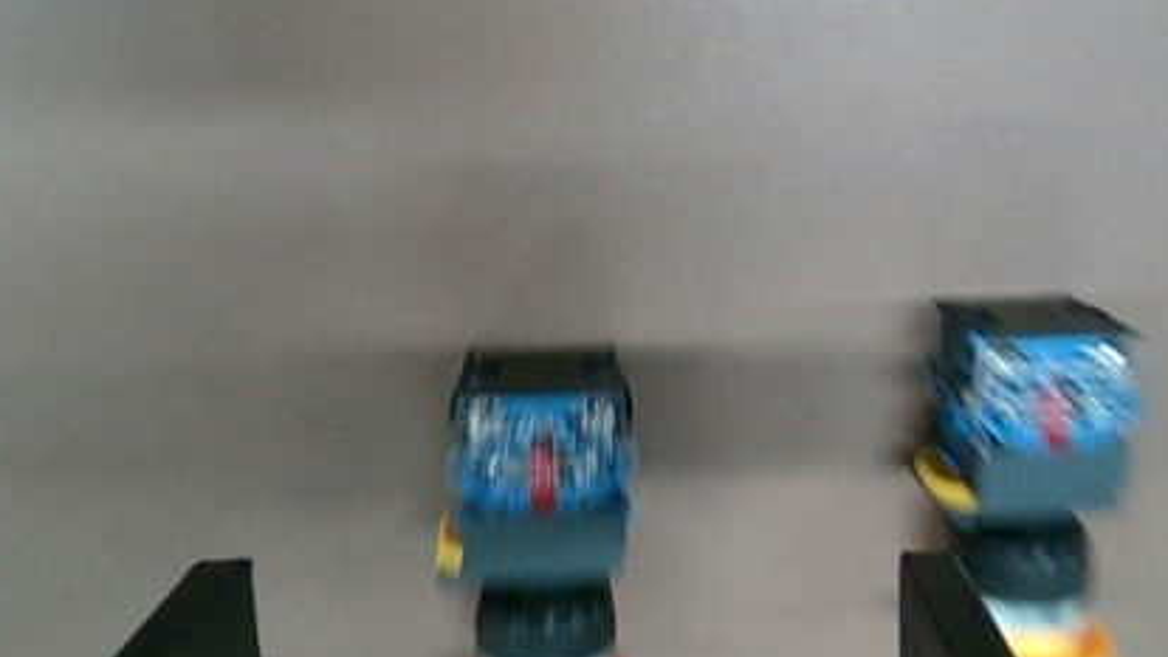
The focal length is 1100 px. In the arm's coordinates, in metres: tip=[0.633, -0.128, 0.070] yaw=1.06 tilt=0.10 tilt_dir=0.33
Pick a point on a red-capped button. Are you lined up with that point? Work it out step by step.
Red-capped button: pixel (543, 556)
Where the gripper would land: (572, 448)
Gap right in the image ~ -0.007 m
Gap up in the image ~ -0.021 m
Image right, in the arm's axes = (cos(yaw), sin(yaw)) = (cos(1.06), sin(1.06)) = (0.489, 0.872)
Image up, in the arm's axes = (-sin(yaw), cos(yaw)) = (-0.872, 0.489)
Move = gap right * image right + gap up * image up = -0.007 * (0.489, 0.872) + (-0.021) * (-0.872, 0.489) = (0.015, -0.016) m
New position = tip + move = (0.633, -0.128) + (0.015, -0.016) = (0.648, -0.144) m
Length of the move = sqrt(0.015**2 + (-0.016)**2) = 0.022 m
Lined up (within 0.02 m)? 0.022 >= 0.02, so no
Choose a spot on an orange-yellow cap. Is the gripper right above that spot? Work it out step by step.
Orange-yellow cap: pixel (1062, 652)
Where the gripper would land: (572, 448)
Gap right in the image ~ 0.099 m
Gap up in the image ~ -0.049 m
Image right, in the arm's axes = (cos(yaw), sin(yaw)) = (cos(1.06), sin(1.06)) = (0.489, 0.872)
Image up, in the arm's axes = (-sin(yaw), cos(yaw)) = (-0.872, 0.489)
Move = gap right * image right + gap up * image up = 0.099 * (0.489, 0.872) + (-0.049) * (-0.872, 0.489) = (0.091, 0.062) m
New position = tip + move = (0.633, -0.128) + (0.091, 0.062) = (0.724, -0.066) m
Length of the move = sqrt(0.091**2 + 0.062**2) = 0.110 m
Lined up (within 0.02 m)? 0.110 >= 0.02, so no
